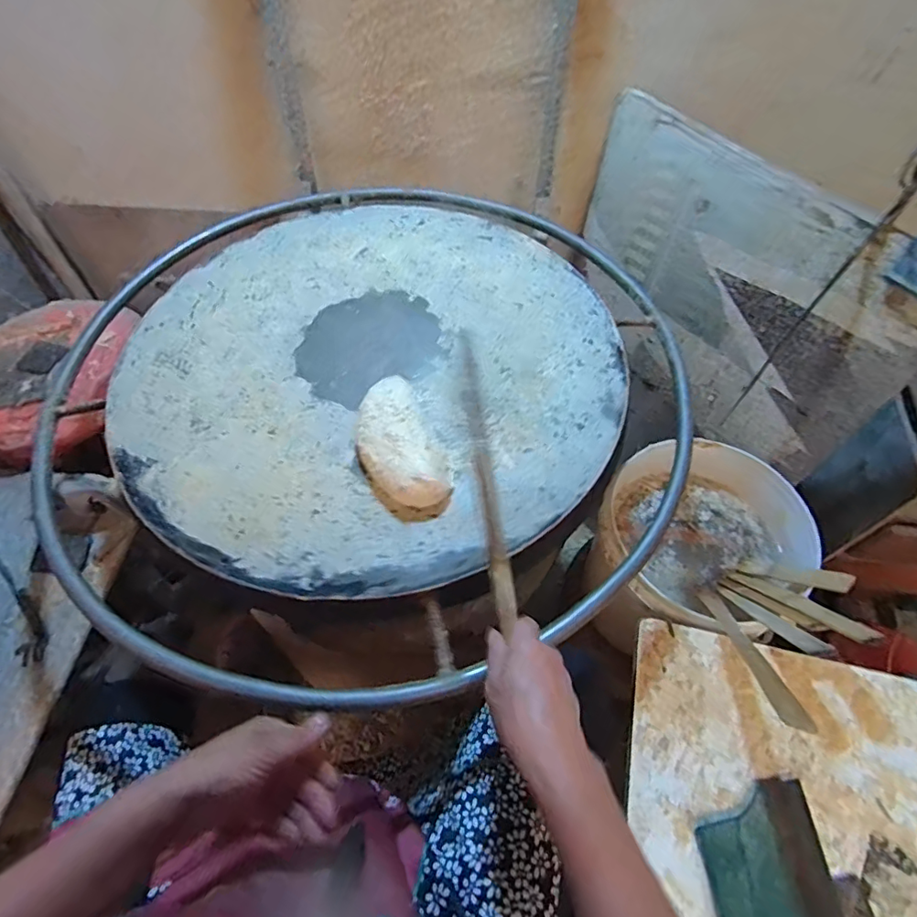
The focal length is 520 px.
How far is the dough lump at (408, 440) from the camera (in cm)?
57.0
